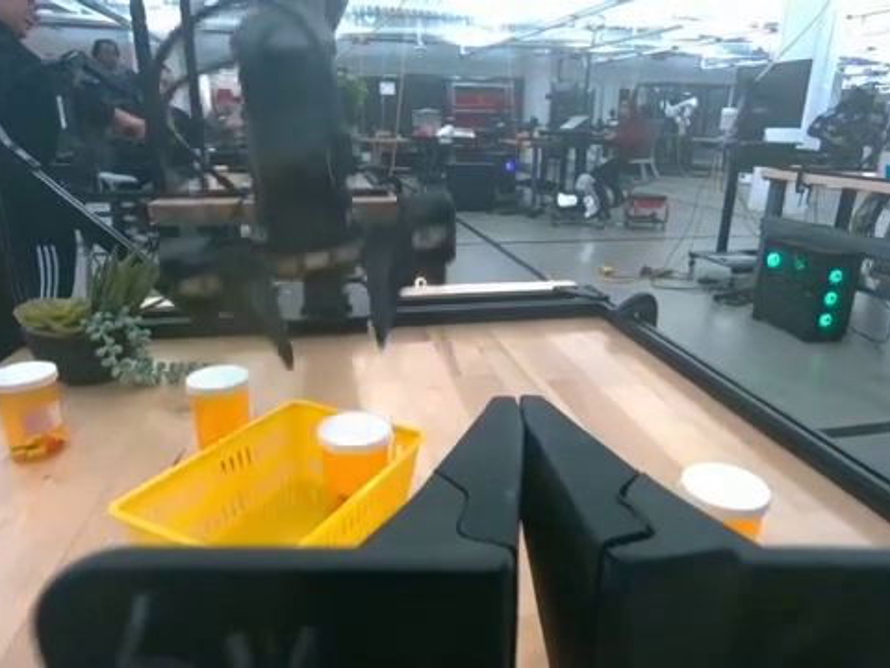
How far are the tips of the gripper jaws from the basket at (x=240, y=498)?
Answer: 31.1 cm.
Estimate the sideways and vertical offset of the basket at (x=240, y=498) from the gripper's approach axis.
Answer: 14.6 cm to the left, 16.9 cm down.
